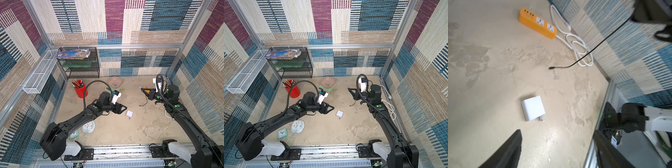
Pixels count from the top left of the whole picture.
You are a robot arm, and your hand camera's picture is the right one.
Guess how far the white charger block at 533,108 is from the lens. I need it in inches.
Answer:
~10.1 inches
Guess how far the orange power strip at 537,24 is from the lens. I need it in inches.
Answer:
~15.0 inches
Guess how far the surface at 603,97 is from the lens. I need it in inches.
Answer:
~20.3 inches
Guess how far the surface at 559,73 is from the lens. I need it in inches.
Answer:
~15.4 inches
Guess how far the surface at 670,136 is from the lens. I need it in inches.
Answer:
~23.4 inches
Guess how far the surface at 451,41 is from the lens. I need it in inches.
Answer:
~8.7 inches
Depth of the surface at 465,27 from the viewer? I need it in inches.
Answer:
~9.8 inches
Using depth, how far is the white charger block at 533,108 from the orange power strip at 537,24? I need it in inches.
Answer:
~12.5 inches
